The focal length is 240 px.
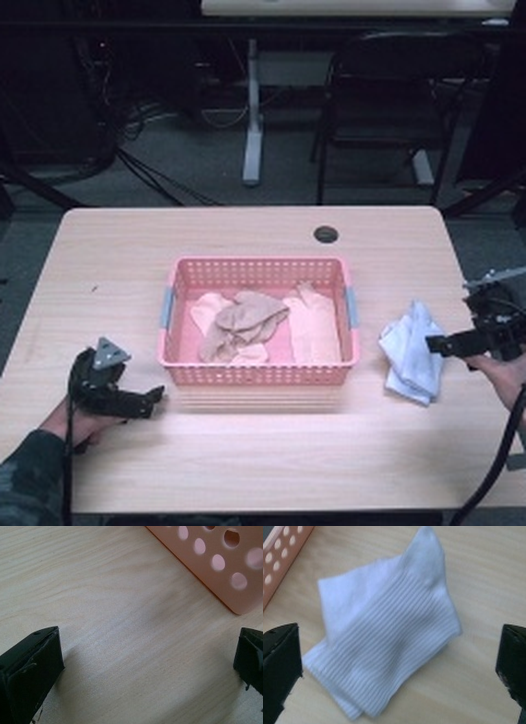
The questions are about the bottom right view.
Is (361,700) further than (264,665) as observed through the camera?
Yes

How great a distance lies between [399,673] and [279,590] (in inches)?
5.73

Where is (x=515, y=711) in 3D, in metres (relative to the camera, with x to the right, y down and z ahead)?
(0.103, 0.073, 0.211)

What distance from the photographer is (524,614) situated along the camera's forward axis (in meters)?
0.231

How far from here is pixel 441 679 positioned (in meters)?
0.215

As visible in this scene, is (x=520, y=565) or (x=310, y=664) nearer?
(x=310, y=664)

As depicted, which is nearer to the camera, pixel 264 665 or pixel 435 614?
pixel 264 665

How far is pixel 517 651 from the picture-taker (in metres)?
0.083

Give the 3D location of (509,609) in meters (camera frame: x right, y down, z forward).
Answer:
(0.108, -0.015, 0.232)

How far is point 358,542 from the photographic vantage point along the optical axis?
9.73 inches

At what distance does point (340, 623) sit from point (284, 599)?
0.249ft

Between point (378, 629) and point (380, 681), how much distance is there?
0.047 metres

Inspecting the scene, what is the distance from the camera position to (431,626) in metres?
0.204

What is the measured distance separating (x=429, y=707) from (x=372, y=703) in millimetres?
49

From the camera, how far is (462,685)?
0.215 meters

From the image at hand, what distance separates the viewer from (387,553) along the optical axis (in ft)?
0.803

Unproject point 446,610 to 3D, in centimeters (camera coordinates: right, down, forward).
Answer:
(4.3, -1.2, 20.1)

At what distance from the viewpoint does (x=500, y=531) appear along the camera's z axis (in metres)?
0.253

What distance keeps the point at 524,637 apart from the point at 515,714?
16.0 centimetres

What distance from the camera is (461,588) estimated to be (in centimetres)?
23.7

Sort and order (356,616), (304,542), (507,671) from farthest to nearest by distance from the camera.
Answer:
(304,542)
(356,616)
(507,671)

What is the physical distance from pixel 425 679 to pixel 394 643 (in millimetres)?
43

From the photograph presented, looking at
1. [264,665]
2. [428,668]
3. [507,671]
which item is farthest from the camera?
[428,668]
